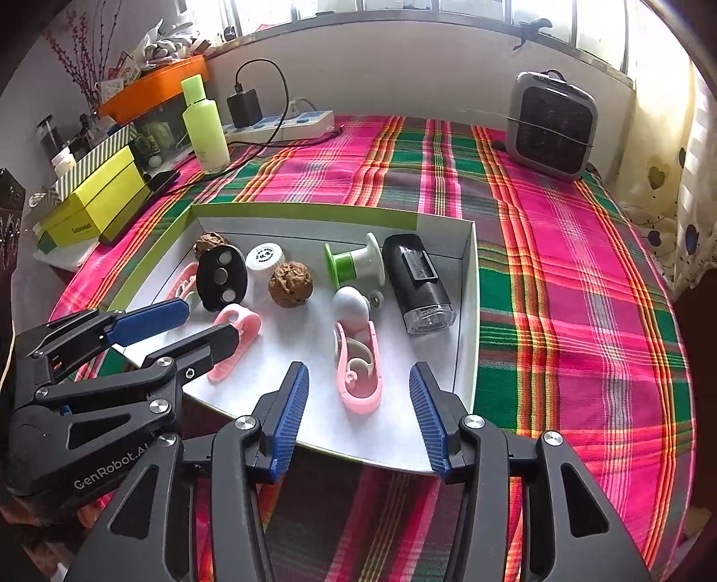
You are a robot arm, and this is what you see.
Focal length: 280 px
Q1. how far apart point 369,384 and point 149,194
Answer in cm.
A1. 42.1 centimeters.

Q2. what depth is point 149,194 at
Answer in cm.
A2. 30.8 centimeters.

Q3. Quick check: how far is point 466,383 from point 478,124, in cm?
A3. 53.1 centimeters.

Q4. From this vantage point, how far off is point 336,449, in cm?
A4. 12.2 centimeters.

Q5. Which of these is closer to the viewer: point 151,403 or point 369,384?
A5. Point 151,403.

